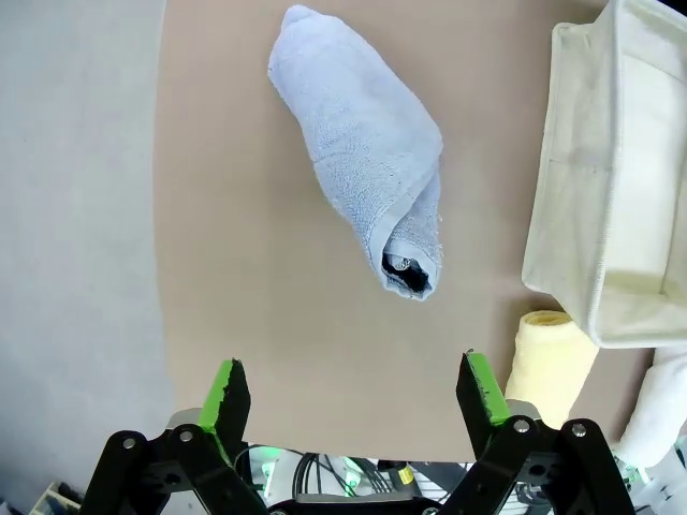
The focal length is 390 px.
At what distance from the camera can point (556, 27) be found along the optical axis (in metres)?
0.29

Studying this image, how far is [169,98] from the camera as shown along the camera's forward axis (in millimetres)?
341

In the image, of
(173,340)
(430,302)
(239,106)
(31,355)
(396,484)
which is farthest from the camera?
(31,355)

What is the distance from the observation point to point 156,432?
166.0 cm

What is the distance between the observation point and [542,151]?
0.33 metres

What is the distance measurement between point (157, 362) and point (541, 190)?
1.60 m

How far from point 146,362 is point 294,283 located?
143.1cm

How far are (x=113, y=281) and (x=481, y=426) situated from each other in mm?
1605

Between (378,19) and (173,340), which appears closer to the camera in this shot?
(378,19)

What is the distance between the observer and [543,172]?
33.4 cm

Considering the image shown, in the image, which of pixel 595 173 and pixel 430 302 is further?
pixel 430 302

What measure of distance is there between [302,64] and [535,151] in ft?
0.76

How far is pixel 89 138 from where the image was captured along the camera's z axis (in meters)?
1.20

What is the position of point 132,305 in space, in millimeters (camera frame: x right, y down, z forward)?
(-848, 177, 1415)

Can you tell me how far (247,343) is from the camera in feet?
1.40

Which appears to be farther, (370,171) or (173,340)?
(173,340)

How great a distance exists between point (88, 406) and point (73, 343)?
0.40 meters

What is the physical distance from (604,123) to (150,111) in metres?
1.33

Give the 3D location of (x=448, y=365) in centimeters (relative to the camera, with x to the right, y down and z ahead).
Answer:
(12.0, 11.7, 41.6)

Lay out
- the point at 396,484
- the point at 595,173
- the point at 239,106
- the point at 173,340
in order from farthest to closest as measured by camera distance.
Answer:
1. the point at 396,484
2. the point at 173,340
3. the point at 239,106
4. the point at 595,173

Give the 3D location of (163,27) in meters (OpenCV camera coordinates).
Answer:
(-0.181, -0.238, 0.315)

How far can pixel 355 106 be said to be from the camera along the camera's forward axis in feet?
0.80

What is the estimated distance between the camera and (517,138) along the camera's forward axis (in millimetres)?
332
